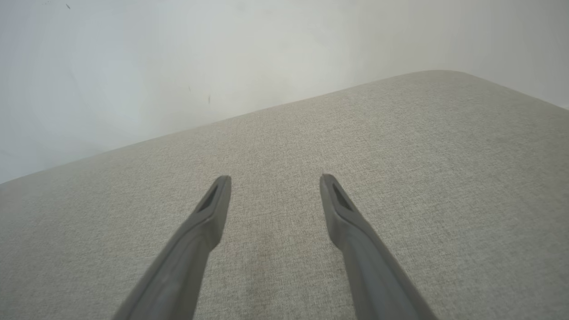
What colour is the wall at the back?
The wall is white or off-white.
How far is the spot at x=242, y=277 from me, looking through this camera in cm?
13.7cm
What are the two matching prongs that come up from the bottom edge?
They look like the fingers of the gripper.
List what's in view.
Two gripper fingers, a large fabric-textured surface and a pale wall behind it.
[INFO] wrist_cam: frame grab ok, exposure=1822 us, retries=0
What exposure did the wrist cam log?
The logged exposure was 1822 us.
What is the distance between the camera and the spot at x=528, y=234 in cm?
12.1cm
